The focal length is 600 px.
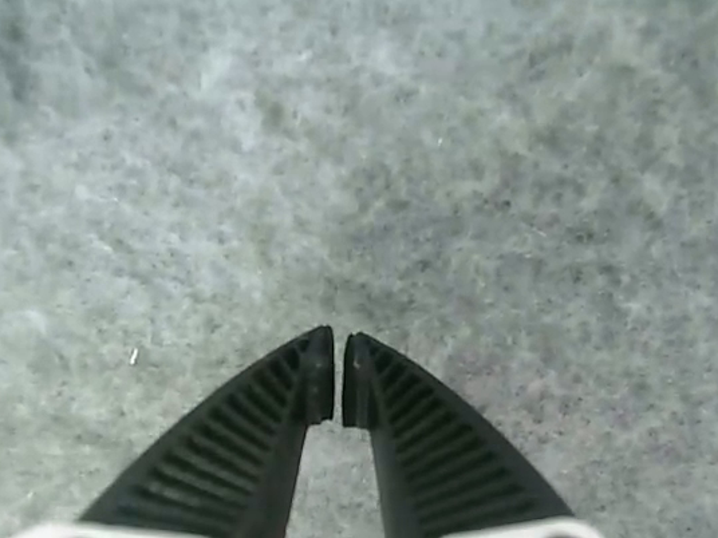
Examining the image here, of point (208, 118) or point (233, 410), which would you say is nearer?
point (233, 410)

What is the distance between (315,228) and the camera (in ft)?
0.42

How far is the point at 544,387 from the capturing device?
13.5 centimetres

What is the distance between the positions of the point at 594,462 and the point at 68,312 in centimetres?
12.3

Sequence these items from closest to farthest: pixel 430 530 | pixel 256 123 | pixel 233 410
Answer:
1. pixel 430 530
2. pixel 233 410
3. pixel 256 123

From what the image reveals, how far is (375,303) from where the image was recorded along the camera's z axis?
131 millimetres

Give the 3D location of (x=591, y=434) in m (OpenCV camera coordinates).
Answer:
(0.054, 0.038, 0.138)

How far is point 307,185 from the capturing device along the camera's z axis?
0.12 meters

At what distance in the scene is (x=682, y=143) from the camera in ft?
0.39

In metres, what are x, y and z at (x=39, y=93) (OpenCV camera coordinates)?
(-0.063, -0.035, 0.122)

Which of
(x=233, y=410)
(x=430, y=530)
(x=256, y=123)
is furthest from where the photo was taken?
(x=256, y=123)

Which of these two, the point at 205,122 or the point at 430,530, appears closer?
the point at 430,530

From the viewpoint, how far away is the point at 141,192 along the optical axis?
4.99 inches

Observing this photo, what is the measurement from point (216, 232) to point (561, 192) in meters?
0.07

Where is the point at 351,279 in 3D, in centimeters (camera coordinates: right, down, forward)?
(-0.2, 0.2, 13.0)

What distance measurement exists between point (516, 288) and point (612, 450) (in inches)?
1.83

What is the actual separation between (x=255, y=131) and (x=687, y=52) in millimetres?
87

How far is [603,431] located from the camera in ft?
0.45

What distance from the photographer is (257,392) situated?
0.10 metres

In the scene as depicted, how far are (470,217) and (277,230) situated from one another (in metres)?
0.04

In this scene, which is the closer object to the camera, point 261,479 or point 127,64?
point 261,479

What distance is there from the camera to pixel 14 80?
0.399 ft

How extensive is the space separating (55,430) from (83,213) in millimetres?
52
